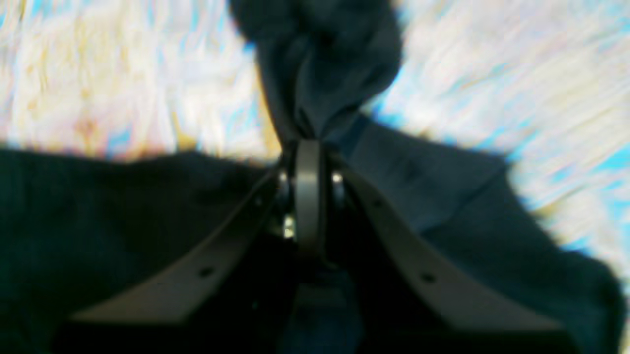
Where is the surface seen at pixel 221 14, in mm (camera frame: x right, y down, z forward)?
(-76, -132, 217)

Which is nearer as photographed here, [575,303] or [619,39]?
[575,303]

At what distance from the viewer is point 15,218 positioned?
0.447ft

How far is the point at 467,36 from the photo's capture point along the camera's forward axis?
238mm

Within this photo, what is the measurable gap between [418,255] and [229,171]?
131 mm

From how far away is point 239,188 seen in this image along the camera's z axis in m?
0.156

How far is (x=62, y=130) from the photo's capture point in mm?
170

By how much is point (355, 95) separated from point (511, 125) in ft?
0.425

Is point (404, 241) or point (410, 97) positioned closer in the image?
point (404, 241)

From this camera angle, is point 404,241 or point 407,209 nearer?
point 404,241

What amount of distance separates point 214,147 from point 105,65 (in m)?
0.104

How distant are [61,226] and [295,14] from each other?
0.205 metres

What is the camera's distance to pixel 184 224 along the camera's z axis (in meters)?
0.144

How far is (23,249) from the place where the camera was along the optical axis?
131 mm

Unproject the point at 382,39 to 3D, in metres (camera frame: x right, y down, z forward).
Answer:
(0.053, -0.108, 0.210)

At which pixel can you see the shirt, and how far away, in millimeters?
(319,73), 183 millimeters

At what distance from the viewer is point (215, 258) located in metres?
0.062

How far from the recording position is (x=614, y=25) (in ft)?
0.886
